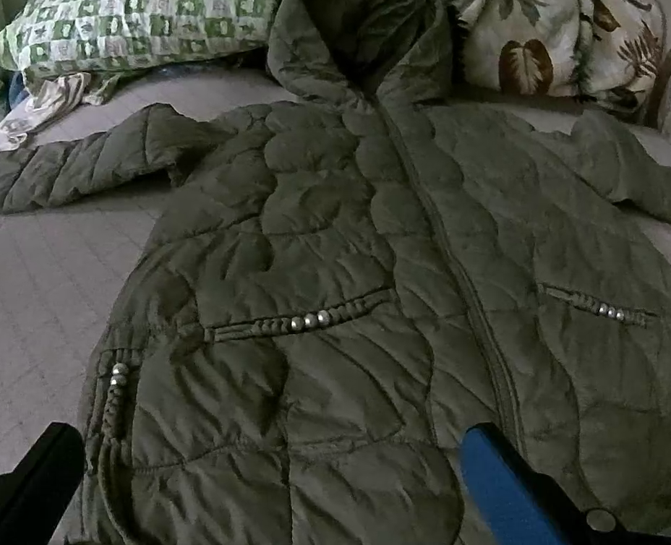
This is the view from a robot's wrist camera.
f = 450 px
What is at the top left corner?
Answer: A green and white patterned pillow
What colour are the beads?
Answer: The beads are silver.
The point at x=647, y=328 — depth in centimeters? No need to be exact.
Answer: 31 centimeters.
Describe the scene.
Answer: A dark olive quilted coat with a hood is laid out flat on a pale bed-like surface, with its sleeves spread to the sides. Patterned fabric items, one green and white and one with a leaf print, lie behind it. Two gripper fingers show at the bottom of the view.
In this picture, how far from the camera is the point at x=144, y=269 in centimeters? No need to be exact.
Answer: 31 centimeters.
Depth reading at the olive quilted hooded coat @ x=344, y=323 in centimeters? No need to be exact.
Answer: 30 centimeters.
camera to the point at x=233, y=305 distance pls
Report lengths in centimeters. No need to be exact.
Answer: 30 centimeters.
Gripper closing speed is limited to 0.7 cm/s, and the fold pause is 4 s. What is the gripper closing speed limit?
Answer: 0.7 cm/s
